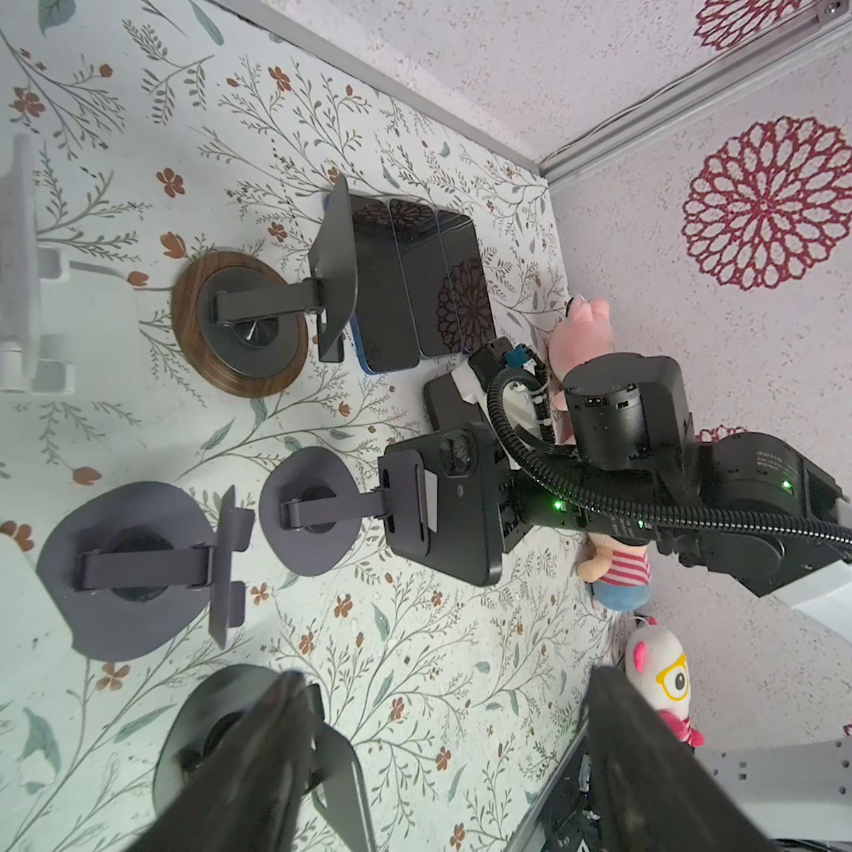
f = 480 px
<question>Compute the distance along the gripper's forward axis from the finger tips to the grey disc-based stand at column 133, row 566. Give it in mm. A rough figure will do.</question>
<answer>117mm</answer>
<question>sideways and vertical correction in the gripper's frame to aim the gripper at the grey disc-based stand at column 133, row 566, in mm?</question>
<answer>Left 152mm, then down 73mm</answer>
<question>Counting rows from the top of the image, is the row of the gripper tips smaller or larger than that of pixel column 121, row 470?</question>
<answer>Larger</answer>
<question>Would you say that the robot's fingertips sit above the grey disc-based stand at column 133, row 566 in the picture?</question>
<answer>No</answer>
